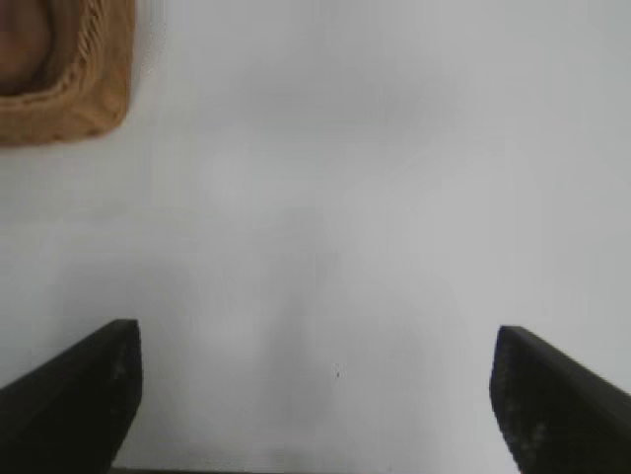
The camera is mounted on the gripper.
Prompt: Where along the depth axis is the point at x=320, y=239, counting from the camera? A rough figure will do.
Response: 33 cm.

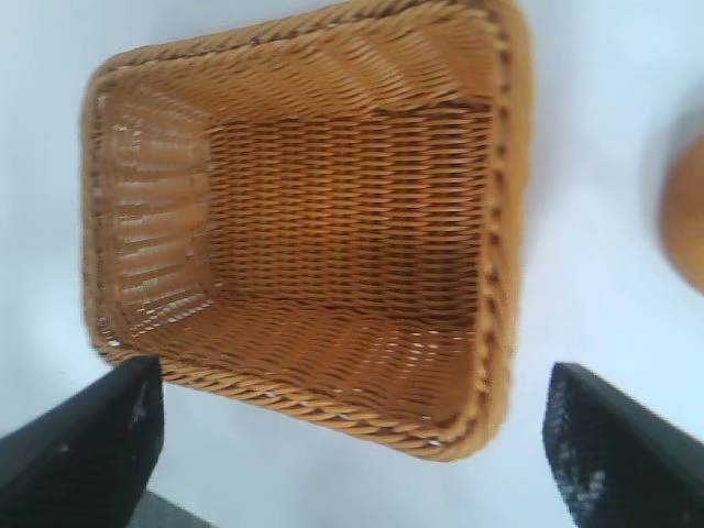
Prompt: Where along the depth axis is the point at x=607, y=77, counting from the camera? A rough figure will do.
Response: 26 cm.

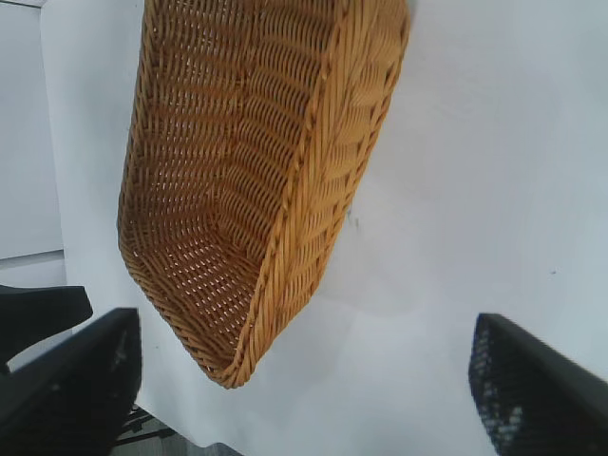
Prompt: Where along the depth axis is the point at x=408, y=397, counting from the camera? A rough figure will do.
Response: 31 cm.

